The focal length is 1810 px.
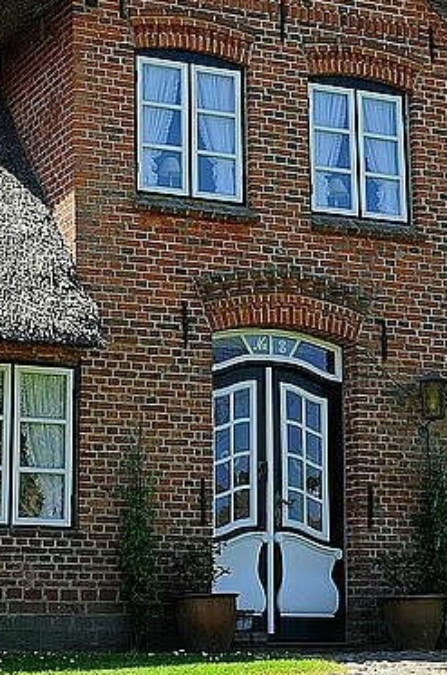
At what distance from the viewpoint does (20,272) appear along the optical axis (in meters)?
15.3

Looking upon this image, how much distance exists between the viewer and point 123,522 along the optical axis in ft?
51.4

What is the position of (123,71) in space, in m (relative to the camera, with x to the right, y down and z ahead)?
(-0.91, -2.43, 16.52)

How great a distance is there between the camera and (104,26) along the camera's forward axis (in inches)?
652

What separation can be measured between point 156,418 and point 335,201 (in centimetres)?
299

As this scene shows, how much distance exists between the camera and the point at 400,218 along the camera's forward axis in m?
17.7

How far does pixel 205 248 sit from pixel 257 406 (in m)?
1.53

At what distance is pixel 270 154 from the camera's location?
56.1ft

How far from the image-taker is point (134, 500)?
51.4 ft

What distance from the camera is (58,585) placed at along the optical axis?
15386 mm

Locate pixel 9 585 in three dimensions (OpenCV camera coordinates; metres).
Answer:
(-1.78, 2.07, 15.21)

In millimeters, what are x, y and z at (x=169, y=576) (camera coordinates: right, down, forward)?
(-471, 2073, 15811)

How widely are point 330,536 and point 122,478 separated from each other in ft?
7.59

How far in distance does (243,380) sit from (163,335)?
0.96 meters

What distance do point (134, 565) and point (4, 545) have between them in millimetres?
1117

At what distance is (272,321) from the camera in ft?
54.7

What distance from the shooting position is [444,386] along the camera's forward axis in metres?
17.0

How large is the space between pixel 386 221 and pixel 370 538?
310 cm
